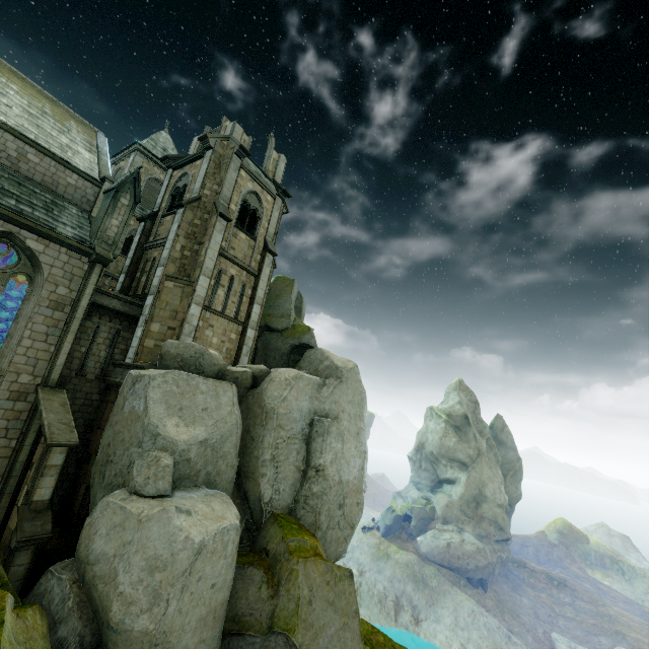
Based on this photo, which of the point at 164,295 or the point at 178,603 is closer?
the point at 178,603

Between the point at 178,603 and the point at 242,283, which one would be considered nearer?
the point at 178,603

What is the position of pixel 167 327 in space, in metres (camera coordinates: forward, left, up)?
(16.72, 8.07, -0.13)

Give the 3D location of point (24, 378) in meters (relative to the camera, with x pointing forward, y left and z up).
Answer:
(13.38, 12.35, -2.24)

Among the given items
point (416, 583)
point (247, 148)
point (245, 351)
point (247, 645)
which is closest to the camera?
point (247, 645)

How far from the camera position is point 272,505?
14609mm

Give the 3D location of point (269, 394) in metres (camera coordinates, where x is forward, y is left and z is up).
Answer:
(15.62, 2.66, -3.39)

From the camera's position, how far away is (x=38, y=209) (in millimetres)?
14281

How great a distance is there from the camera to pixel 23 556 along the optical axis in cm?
1056

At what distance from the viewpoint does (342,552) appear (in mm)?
16734

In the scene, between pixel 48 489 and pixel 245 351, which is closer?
pixel 48 489

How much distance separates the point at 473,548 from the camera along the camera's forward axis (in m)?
43.8

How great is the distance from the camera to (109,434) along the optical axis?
1318cm

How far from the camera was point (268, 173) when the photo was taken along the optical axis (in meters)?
23.7

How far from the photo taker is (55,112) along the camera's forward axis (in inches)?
793

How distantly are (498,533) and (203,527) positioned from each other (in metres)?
54.7

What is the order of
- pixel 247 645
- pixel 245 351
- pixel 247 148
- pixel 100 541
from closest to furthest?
pixel 100 541 < pixel 247 645 < pixel 245 351 < pixel 247 148

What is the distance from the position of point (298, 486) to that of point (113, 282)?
23.5m

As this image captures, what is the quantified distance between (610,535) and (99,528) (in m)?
102

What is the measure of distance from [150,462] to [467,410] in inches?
2405

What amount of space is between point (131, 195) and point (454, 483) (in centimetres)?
5805

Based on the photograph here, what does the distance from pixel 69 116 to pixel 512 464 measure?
77081 millimetres

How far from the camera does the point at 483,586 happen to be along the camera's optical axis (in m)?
41.7
